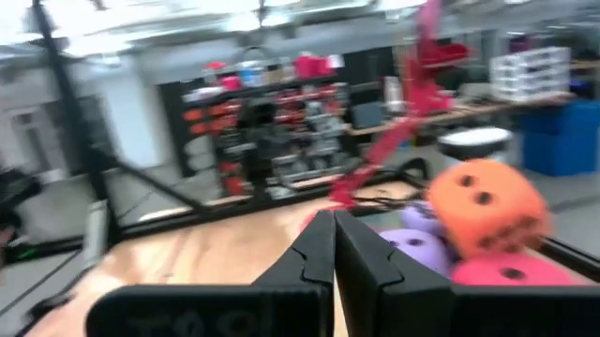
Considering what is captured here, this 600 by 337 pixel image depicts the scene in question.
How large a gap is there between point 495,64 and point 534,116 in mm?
673

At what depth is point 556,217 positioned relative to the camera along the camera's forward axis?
6.568 ft

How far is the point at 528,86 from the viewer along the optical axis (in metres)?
2.307

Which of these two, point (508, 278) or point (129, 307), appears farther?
point (508, 278)

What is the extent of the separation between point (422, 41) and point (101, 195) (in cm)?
71.2

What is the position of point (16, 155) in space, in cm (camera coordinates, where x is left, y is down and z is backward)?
(359.2, -19.5, -381.7)

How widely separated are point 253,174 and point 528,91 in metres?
2.499

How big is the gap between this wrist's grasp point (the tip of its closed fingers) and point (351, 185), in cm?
45.0

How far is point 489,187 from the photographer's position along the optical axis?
285mm

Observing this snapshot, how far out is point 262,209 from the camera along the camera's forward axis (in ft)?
2.489

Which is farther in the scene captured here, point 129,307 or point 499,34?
point 499,34

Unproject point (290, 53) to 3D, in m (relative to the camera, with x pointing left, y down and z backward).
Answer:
(0.168, -1.620, -4.217)

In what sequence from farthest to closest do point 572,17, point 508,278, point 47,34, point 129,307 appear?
point 572,17 → point 47,34 → point 508,278 → point 129,307

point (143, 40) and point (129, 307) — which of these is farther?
point (143, 40)

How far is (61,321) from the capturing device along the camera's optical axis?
449mm

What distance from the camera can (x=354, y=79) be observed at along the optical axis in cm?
436.7

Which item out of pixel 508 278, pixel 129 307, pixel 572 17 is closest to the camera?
pixel 129 307

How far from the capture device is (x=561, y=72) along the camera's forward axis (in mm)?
2289

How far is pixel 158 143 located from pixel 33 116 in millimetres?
1454

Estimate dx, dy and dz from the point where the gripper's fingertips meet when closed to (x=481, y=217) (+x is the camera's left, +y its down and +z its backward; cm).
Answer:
(-14.9, 2.3, -16.3)

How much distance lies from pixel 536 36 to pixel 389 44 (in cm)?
177.5

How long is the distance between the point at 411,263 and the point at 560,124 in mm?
3193

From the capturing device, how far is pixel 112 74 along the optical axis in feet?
13.240

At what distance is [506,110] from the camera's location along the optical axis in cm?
261.1

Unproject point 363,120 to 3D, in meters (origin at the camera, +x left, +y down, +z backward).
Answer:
(-0.446, -0.374, -2.246)

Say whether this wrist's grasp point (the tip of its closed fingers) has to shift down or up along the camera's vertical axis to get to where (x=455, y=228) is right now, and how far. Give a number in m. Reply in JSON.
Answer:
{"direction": "down", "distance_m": 0.036}

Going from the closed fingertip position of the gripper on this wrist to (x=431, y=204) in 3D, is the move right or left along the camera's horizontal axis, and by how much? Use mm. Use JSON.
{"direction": "right", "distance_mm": 121}
